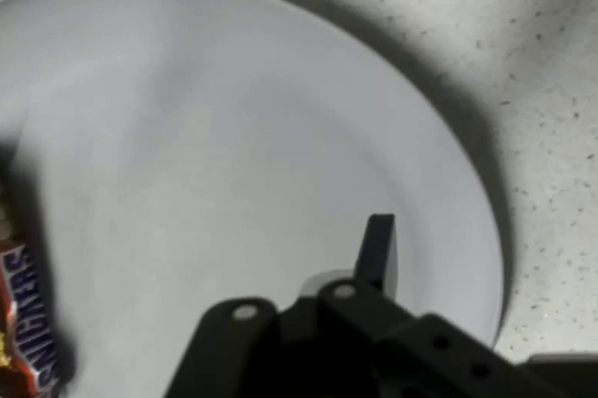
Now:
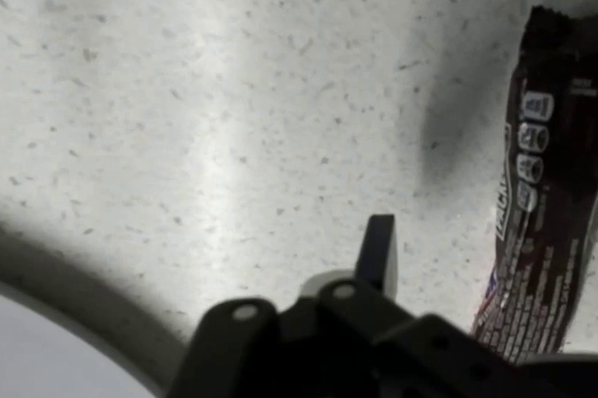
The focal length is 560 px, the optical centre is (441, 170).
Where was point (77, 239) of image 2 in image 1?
[490, 107]
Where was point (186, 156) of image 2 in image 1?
out of view
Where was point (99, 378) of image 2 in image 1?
[431, 231]
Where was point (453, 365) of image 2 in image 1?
on the gripper
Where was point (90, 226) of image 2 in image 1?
[508, 100]
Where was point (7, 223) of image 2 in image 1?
[446, 77]
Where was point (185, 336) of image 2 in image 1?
[515, 214]
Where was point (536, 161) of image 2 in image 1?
out of view
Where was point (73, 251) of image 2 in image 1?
[480, 116]
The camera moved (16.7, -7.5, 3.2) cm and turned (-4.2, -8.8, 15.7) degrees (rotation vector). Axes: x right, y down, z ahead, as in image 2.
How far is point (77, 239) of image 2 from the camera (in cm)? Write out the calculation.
Match in image 1: (490, 107)
Lens distortion: small
With the camera's turn undone = (490, 107) rotated by (4.2, 8.8, -15.7) degrees = (553, 40)
Disparity in x = 553 − 77 = 476 px
Pixels from centre = 553 − 441 = 112 px
Depth = (focal length × move right − pixels from centre × move ahead) ÷ disparity = (560 × 16.7 − 112 × 3.2) ÷ 476 = (9352 − 358.4) ÷ 476 = 8993.6 ÷ 476 = 18.9 cm
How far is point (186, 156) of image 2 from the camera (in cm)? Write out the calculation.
Match in image 1: out of view, so can't triangulate
Depth ≈ 17.6 cm
